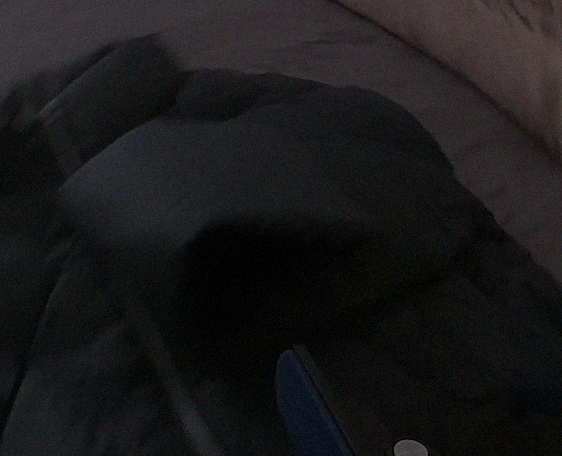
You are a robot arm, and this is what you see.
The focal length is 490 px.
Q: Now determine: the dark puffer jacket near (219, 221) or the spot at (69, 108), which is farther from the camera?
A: The farther one is the spot at (69, 108).
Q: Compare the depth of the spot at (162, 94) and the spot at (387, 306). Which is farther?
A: I think the spot at (162, 94).
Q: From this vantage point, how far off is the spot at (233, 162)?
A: Estimated at 0.254 m.
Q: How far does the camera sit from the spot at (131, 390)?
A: Roughly 0.214 m.
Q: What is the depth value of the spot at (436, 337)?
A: Approximately 0.257 m.
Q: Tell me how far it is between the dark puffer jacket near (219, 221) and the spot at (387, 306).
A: The distance is about 0.111 m.
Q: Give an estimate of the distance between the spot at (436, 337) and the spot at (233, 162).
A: Best guess: 0.147 m.
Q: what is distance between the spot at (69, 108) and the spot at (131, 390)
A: approx 0.235 m
